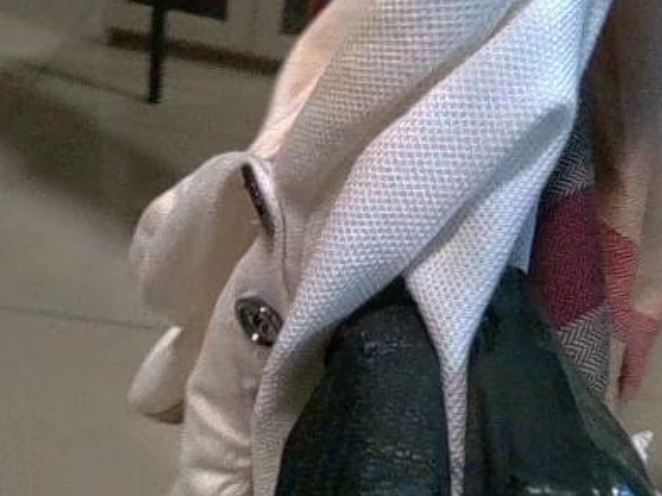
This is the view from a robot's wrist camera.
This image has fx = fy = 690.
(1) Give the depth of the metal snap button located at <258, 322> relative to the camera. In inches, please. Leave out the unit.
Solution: 4.6
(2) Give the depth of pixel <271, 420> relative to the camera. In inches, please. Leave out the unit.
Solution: 3.5
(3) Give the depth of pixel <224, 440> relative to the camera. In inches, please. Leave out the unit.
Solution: 5.4
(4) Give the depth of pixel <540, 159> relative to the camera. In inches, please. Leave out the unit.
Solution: 2.9
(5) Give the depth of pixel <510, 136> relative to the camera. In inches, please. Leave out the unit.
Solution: 2.7
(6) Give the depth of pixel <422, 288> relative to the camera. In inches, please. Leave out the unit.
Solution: 2.8
